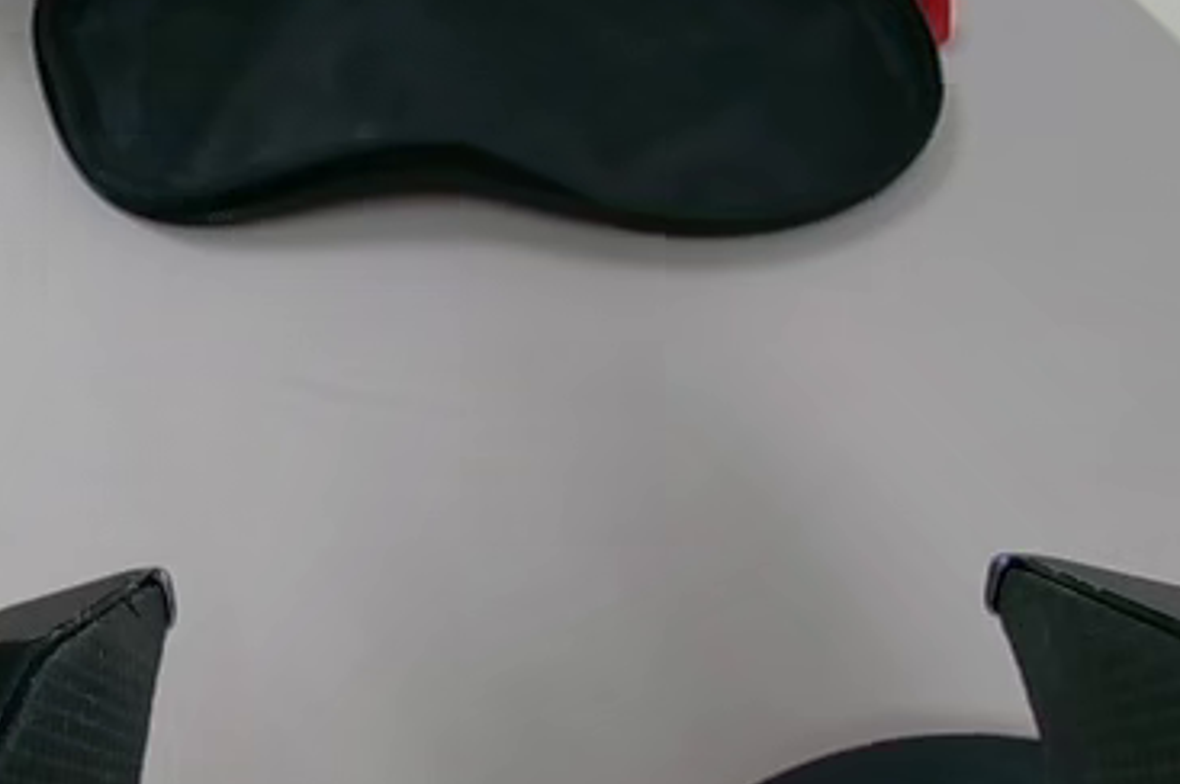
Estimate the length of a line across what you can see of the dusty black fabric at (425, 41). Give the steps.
Physical span ≈ 26.9 cm
Endpoints: (36, 32), (936, 55)
Apparent span = √((936 − 36)² + (55 − 32)²) = 900 px
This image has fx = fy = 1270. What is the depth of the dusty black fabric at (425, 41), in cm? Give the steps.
Distance from the camera = focal length × physical span / apparent span = 1270 × 26.9 / 900 = 38.0 cm
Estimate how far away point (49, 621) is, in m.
0.084
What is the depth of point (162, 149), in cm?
32.9
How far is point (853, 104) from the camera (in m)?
0.380
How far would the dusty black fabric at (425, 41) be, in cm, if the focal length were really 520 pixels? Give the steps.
Distance from the camera = focal length × physical span / apparent span = 520 × 26.9 / 900 = 15.5 cm
